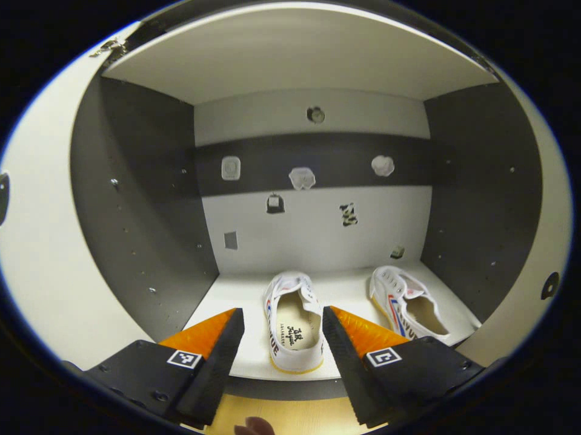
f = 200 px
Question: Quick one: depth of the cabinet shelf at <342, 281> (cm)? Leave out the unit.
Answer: 36.6

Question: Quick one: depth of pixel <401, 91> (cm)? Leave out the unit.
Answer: 25.7

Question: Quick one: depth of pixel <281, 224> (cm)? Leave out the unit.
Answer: 37.1

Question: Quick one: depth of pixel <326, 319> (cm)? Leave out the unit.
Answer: 12.9

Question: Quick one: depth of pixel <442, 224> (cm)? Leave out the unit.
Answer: 30.2

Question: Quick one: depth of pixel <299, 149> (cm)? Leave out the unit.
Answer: 32.3

